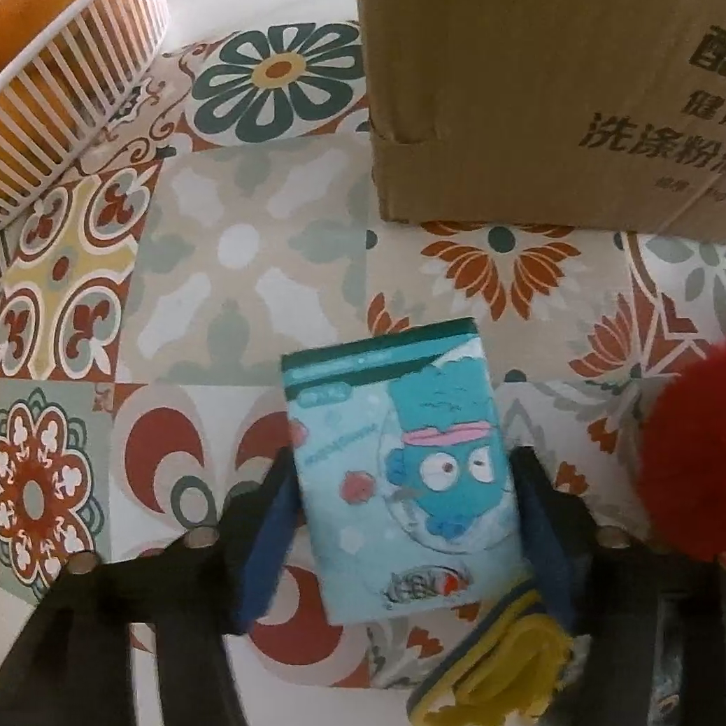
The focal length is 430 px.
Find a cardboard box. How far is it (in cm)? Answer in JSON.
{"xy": [708, 55], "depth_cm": 5.7}
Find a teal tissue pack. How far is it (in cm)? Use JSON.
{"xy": [408, 497], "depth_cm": 9.7}
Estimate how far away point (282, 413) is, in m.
0.128
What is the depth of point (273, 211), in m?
0.146
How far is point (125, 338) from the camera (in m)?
0.134
